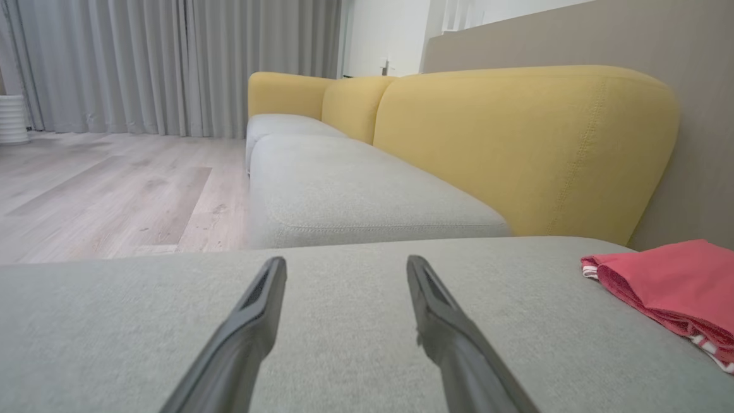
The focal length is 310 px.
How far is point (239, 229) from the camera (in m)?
1.264
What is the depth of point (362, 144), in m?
1.328
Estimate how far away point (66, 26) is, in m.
2.550
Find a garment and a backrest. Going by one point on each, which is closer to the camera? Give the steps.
Garment: at (679, 280), depth ≈ 30.0 cm
Backrest: at (547, 138), depth ≈ 64.8 cm
Compare the depths: 30.0 < 64.8
Answer: garment
